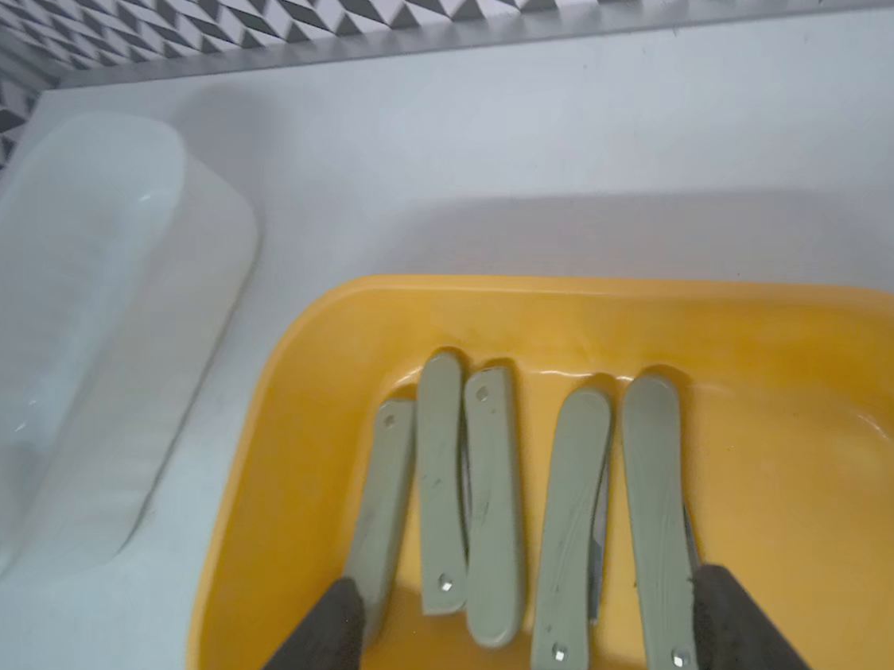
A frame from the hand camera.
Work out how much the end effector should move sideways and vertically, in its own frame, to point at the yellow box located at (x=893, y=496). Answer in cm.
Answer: Move 12.8 centimetres to the right and 4.2 centimetres down.
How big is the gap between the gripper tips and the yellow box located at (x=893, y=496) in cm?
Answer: About 14.8 centimetres from the yellow box.
